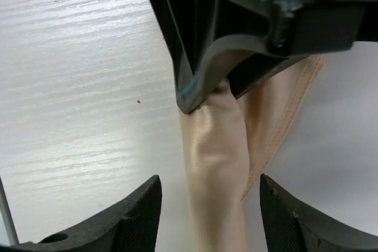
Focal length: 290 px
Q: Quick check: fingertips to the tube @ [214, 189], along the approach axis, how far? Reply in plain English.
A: To be level with the tube @ [214, 189], the gripper must still advance 0.5 cm.
